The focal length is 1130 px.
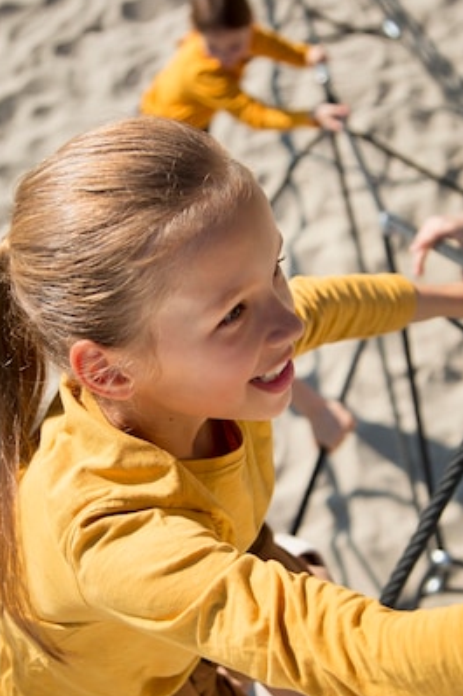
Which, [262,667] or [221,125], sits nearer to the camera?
[262,667]

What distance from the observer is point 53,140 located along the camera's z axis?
3024 millimetres

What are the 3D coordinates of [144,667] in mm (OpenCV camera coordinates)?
(-88, 323, 1122)

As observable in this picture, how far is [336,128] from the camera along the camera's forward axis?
2.51 m

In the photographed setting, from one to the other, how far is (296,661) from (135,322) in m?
0.31

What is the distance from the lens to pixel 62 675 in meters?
1.13

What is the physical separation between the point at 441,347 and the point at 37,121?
1.31 m

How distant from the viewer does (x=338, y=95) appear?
302 centimetres

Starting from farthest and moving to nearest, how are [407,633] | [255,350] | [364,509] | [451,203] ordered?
[451,203] → [364,509] → [255,350] → [407,633]

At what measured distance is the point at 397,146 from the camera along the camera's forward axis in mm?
2880

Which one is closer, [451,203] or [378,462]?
[378,462]

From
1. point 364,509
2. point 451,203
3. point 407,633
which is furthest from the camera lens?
point 451,203

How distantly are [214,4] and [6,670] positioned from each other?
1.85 m

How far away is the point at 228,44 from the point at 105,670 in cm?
189

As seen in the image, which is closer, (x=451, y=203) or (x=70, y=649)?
(x=70, y=649)

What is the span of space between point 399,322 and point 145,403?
0.41m

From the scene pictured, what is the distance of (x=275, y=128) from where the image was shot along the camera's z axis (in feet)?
8.68

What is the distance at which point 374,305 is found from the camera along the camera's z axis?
1.30 m

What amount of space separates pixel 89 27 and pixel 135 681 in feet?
8.23

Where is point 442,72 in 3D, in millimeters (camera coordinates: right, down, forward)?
(549, -714, 3022)

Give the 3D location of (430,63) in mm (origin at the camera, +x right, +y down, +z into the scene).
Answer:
(522, -744, 3054)

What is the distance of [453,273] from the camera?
261 centimetres

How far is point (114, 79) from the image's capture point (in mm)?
3160
